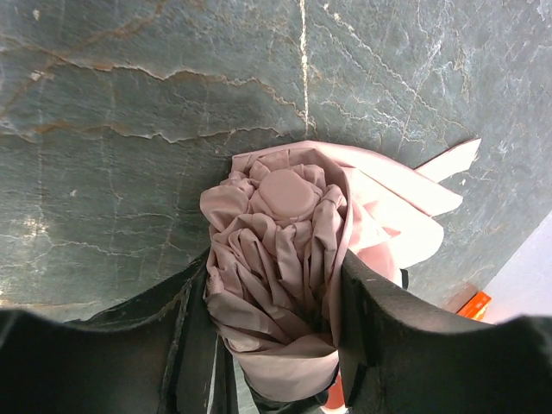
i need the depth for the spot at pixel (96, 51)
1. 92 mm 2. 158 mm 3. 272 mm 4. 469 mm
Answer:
1.
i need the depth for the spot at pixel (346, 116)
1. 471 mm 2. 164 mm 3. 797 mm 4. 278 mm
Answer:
2.
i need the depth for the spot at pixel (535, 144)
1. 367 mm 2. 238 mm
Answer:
1.
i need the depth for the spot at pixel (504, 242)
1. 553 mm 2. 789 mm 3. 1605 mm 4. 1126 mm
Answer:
1.
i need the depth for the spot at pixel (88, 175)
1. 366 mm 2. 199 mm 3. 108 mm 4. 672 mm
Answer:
3.
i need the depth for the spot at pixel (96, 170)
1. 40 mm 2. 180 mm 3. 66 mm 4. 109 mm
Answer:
4.
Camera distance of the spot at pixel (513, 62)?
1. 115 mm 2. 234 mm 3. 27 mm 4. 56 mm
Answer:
2.
